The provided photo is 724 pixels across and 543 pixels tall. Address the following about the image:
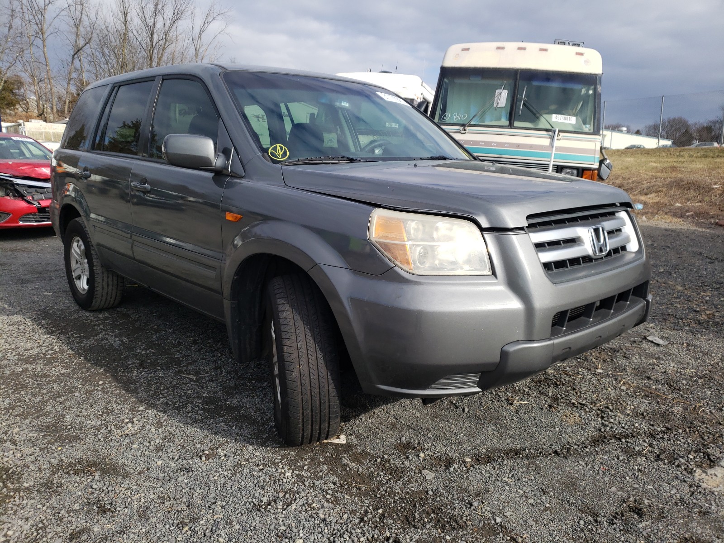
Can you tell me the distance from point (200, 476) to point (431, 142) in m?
2.33

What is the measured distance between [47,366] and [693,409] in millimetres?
3722

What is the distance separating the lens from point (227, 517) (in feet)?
6.86

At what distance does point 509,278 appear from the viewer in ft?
6.82

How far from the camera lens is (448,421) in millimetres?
2789

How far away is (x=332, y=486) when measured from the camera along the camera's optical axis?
2.27 meters

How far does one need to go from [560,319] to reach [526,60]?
709 cm

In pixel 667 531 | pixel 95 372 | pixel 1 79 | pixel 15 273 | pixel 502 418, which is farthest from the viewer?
pixel 1 79

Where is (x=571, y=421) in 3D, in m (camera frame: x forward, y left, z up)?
(2.79, -1.06, -0.75)

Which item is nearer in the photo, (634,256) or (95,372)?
(634,256)

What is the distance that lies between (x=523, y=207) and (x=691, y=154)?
2447cm

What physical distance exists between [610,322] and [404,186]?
1.07 m

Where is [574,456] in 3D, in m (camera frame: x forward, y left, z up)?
(2.48, -0.95, -0.83)

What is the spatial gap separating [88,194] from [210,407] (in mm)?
2100

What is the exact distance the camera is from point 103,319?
170 inches

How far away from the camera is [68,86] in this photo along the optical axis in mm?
29828

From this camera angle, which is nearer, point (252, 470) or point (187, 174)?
point (252, 470)

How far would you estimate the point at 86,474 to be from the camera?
2.34 m

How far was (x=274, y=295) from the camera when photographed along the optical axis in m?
2.44

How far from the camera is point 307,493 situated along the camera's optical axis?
7.32 feet

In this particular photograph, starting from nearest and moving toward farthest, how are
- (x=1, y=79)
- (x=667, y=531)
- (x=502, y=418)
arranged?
(x=667, y=531) < (x=502, y=418) < (x=1, y=79)

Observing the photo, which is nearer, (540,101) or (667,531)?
(667,531)

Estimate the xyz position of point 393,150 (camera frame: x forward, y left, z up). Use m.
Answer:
(3.18, -0.18, 0.69)
